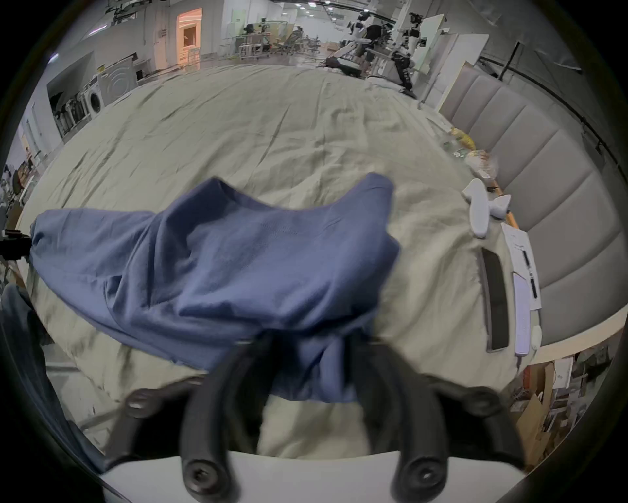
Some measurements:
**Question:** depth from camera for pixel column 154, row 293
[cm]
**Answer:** Its depth is about 11.0 centimeters.

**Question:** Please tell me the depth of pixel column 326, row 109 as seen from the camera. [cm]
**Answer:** About 32.3 centimeters from the camera.

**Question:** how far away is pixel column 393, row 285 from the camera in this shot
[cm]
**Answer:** Close to 17.0 centimeters.

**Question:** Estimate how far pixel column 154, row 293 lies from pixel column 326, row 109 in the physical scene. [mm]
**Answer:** It comes to 428 millimeters.

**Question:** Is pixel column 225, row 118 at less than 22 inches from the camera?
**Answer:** Yes

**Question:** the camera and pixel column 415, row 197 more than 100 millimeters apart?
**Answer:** Yes

